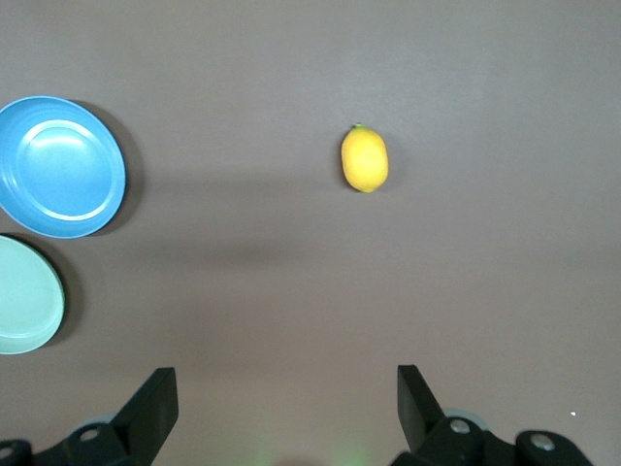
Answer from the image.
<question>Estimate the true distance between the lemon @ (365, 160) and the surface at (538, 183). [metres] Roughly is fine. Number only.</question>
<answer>0.27</answer>
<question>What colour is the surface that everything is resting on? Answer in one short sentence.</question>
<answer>The surface is a brownish grey.</answer>
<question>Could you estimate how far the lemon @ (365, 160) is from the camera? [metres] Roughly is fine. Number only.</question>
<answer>0.48</answer>
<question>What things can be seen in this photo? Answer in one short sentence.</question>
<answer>There are two plates, a lemon and two dark gripper fingers over a plain surface.</answer>
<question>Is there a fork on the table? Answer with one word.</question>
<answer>No</answer>
